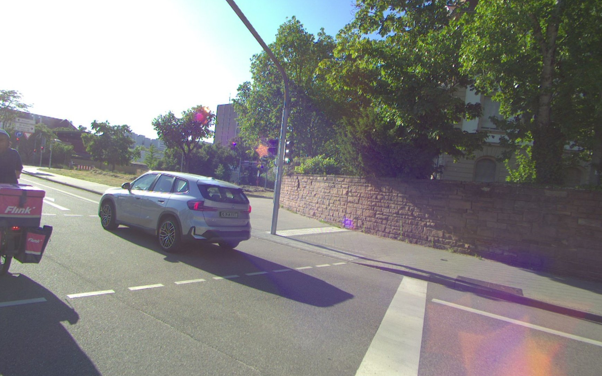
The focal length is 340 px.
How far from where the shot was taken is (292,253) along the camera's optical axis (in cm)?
885

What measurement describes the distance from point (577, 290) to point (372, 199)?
24.6 feet

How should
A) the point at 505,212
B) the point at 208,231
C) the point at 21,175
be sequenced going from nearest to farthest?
the point at 21,175, the point at 208,231, the point at 505,212

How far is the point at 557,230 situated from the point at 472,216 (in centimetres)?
221

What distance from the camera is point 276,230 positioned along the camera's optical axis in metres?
12.0

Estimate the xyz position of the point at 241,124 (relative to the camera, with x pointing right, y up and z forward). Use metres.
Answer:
(-5.94, 6.10, 34.45)

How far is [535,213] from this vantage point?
10.2 metres

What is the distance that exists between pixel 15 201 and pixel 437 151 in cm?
1336

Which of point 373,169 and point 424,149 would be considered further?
point 373,169

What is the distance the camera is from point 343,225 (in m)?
15.9

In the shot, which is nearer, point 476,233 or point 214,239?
point 214,239

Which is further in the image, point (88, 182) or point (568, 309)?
point (88, 182)

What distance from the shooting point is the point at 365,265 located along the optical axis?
8.57 meters

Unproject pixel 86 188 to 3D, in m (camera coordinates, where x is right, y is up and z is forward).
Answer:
(-13.49, -0.02, 21.18)

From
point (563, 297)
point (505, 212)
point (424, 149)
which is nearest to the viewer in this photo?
point (563, 297)

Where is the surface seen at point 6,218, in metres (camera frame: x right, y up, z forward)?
(-3.25, -0.32, 3.68)

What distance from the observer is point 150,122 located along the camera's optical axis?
48304mm

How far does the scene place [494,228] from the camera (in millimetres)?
10928

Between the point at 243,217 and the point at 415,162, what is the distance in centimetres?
754

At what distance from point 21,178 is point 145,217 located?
270 centimetres

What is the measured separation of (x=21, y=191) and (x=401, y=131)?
1234 cm

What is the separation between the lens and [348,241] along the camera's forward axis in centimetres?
1181

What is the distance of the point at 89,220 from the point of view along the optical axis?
9.74m
